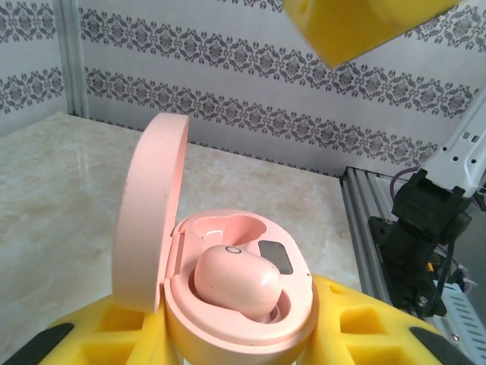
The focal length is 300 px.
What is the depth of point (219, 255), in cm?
7.2
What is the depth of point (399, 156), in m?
0.711
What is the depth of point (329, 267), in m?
0.440
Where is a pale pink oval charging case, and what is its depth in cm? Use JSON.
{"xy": [156, 255], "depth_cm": 6.0}
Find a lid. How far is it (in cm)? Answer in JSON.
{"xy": [147, 212], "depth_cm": 5.9}
